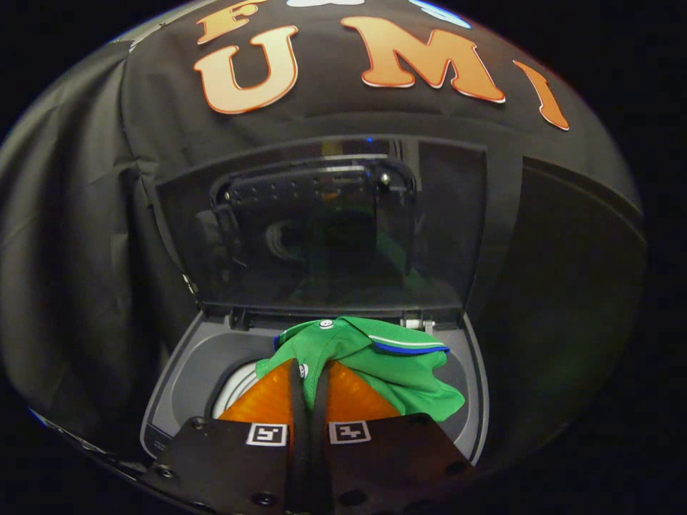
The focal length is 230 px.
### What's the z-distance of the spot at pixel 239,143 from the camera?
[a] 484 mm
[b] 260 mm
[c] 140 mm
a

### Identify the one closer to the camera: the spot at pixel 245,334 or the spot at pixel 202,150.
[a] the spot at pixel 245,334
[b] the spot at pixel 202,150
a

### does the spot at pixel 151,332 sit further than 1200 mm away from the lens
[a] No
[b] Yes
a

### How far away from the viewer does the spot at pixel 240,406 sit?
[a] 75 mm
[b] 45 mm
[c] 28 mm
a

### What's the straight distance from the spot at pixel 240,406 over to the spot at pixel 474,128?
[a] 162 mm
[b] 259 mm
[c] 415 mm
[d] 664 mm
d

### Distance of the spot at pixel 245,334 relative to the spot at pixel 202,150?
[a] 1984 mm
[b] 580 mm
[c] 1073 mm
b

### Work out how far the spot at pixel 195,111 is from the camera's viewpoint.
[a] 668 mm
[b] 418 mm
b

